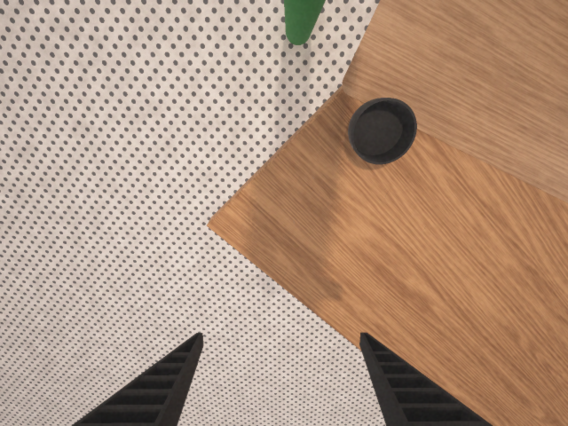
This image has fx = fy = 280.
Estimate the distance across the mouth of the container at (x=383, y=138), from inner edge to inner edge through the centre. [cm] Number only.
5.7
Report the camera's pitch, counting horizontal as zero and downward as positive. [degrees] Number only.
66
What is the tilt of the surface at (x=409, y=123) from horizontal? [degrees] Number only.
87
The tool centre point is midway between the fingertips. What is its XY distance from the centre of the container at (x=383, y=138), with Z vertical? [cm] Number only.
12.1
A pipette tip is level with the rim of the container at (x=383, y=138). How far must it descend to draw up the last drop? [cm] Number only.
2.4
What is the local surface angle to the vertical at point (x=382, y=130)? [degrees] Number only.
90
